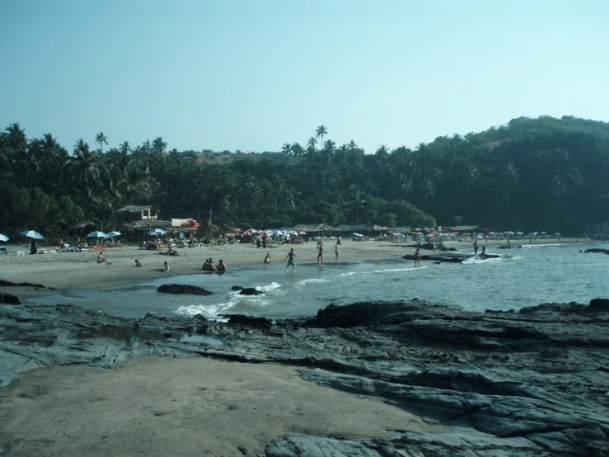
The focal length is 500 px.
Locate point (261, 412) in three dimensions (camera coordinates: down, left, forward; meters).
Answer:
(2.11, 0.49, 5.78)

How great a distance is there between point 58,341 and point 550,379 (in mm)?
7974

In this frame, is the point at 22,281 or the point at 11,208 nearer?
the point at 22,281

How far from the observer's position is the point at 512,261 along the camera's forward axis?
40.2 meters

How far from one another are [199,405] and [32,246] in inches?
1153

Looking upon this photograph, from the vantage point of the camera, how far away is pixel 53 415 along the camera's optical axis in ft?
18.3

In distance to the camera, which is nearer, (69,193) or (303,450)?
(303,450)

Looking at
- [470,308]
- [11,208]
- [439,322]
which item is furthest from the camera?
[11,208]

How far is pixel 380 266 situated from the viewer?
3331cm

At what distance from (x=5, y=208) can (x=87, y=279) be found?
817 inches

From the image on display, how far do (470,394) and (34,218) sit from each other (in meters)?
39.0

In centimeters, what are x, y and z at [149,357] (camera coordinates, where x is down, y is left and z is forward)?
(215, 258, 839)

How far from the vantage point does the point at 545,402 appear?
19.2 ft

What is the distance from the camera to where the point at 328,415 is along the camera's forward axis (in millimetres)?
5723

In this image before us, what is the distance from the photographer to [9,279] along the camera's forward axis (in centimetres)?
1983

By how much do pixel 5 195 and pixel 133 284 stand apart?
23432 mm

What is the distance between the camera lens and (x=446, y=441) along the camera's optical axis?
4.95 m

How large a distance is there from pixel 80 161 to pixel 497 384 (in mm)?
48414

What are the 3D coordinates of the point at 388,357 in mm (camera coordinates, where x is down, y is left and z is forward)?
(2140, -1395, 8359)

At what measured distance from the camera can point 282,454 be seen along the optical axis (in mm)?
4672

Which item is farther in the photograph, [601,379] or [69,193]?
[69,193]

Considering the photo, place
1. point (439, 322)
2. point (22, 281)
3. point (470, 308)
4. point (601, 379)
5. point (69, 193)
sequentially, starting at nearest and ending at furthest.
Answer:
point (601, 379) → point (439, 322) → point (470, 308) → point (22, 281) → point (69, 193)

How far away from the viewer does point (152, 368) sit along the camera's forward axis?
771 centimetres
